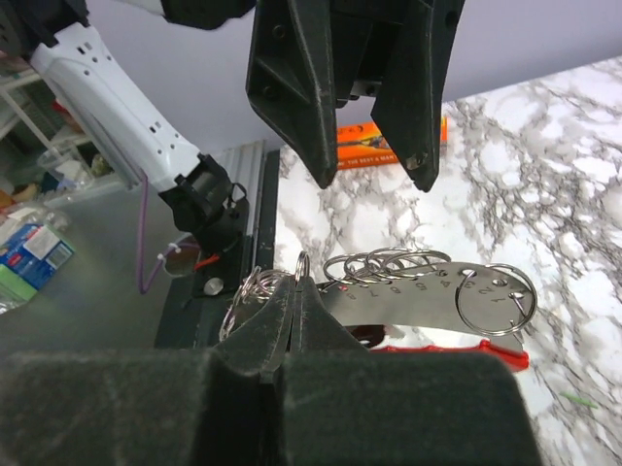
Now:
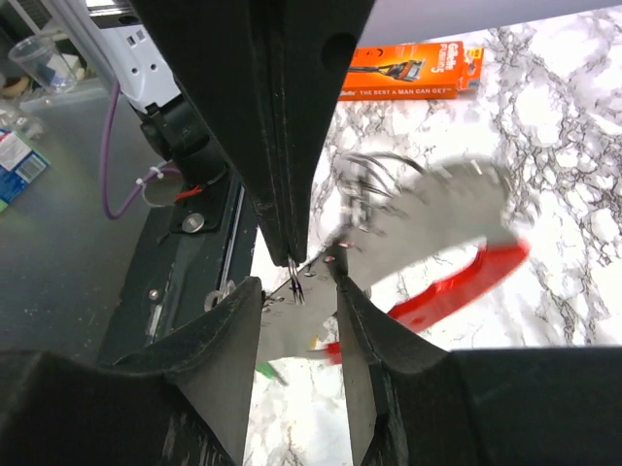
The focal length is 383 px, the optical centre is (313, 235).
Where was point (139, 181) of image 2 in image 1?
[160, 256]
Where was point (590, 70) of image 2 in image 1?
[536, 125]
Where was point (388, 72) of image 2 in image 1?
[369, 143]
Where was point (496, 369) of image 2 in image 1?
on the gripper
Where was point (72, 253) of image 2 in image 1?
[101, 327]
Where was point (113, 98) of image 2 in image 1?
[144, 184]
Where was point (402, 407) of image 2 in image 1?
on the gripper
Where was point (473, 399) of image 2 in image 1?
on the gripper
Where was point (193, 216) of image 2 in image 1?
[213, 281]
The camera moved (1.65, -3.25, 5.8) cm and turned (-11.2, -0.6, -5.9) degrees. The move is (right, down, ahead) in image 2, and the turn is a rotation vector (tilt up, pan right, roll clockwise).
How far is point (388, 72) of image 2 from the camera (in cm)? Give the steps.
Match in image 1: (369, 143)
Lens distortion: small
With the camera's turn undone = (369, 143) rotated by (11.2, 0.6, 5.9) degrees = (391, 66)
Shift in y = 66 - 72 = -6 px, too small to triangulate
Depth by eye ≈ 55.0 cm
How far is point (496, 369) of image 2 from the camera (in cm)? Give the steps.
Match in image 1: it moves with the camera, so can't triangulate
Depth by eye ≈ 3.2 cm
